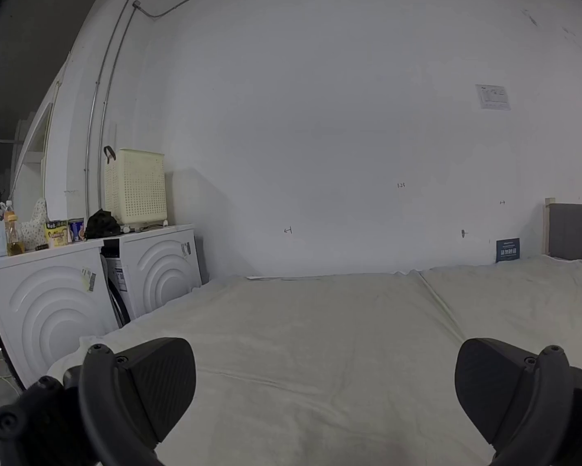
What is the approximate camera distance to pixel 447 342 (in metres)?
0.455

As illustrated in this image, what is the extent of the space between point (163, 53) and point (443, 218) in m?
2.639

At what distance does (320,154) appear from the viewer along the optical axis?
48.29 inches

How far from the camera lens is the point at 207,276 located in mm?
1585

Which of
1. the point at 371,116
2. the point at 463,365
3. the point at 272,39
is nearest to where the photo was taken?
the point at 463,365

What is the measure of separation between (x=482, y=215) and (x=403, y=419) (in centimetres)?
116.8

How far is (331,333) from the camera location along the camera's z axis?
2.066ft

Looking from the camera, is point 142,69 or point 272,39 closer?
point 272,39

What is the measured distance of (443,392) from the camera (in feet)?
1.031

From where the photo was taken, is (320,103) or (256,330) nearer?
(256,330)

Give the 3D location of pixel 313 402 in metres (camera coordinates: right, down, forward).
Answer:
(0.033, 0.332, 0.379)

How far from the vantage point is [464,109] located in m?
0.919

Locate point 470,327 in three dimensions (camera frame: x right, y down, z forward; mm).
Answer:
(487, 273, 479)

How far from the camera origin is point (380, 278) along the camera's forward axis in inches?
41.00

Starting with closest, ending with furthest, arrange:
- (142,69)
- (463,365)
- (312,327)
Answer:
(463,365), (312,327), (142,69)

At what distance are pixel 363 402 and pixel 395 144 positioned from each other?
1162mm

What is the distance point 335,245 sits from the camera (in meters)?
1.259

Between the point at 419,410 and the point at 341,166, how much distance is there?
1.135 meters

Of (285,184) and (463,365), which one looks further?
(285,184)

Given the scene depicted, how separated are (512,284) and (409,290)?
0.449 meters

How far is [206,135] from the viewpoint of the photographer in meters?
1.457

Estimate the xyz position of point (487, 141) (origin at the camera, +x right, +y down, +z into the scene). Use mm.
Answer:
(1069, -510, 901)

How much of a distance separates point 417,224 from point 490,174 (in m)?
0.533
